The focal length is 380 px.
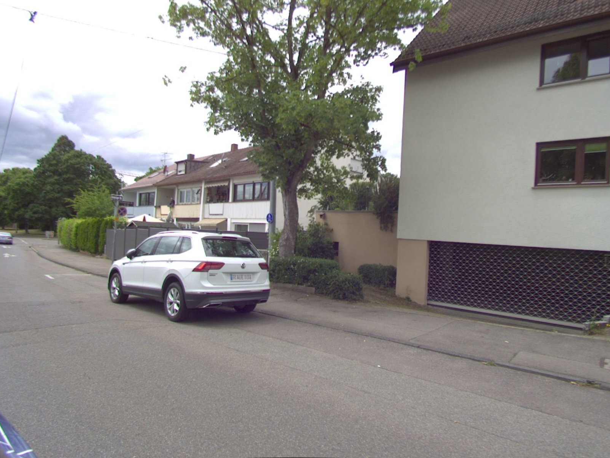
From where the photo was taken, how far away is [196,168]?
33593mm

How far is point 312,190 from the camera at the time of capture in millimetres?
16055

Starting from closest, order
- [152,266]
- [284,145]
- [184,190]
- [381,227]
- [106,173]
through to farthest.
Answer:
[152,266]
[284,145]
[381,227]
[184,190]
[106,173]

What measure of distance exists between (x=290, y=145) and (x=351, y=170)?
5307mm

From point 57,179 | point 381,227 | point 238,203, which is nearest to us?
point 381,227

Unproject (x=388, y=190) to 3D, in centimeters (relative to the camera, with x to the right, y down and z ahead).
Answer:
(322, -144, 1468)

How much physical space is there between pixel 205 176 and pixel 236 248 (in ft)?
71.5

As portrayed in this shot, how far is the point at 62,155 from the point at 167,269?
273ft

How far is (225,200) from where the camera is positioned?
26952 millimetres

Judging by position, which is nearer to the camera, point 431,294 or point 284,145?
point 284,145

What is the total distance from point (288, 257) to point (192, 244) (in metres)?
4.43

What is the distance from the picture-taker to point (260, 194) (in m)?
28.2

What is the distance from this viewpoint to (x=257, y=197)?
80.3ft

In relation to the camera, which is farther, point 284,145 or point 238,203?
point 238,203

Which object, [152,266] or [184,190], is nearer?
[152,266]

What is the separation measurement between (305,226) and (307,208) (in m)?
1.12

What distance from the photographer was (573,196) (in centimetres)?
1024

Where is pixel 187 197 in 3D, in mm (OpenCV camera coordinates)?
(-10753, -2760, 34622)

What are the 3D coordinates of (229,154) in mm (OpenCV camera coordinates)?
(-6882, -6665, 34660)

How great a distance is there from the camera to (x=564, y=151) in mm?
13720

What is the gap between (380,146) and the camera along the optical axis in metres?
11.9

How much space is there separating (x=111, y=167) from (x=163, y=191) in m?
50.6

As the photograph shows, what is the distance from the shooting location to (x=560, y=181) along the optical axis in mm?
10446
